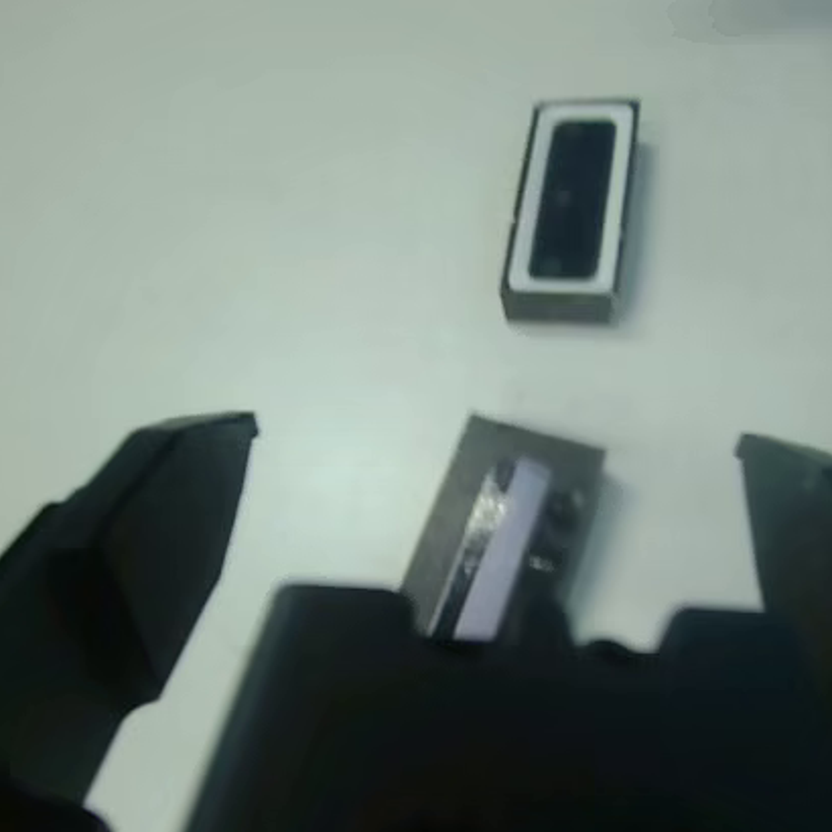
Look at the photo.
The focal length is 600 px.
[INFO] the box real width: 0.047 m
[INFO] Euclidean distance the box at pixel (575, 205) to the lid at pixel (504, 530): 0.141 m
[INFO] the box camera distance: 0.249 m
